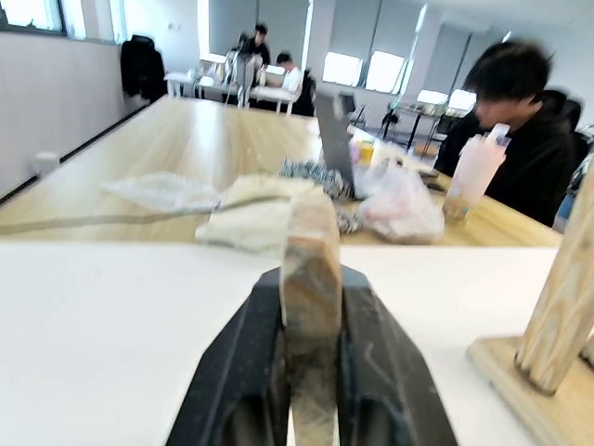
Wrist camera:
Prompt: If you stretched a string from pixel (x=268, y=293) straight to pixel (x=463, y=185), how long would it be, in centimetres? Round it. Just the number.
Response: 69

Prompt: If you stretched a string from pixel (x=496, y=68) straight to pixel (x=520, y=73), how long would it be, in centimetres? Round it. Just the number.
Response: 7

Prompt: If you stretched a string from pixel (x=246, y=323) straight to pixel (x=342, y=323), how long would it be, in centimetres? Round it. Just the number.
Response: 2

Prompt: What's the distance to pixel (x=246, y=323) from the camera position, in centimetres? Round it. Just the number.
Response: 6

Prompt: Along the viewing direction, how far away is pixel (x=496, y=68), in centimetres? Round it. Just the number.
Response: 91

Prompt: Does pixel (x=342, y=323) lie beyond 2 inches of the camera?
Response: yes

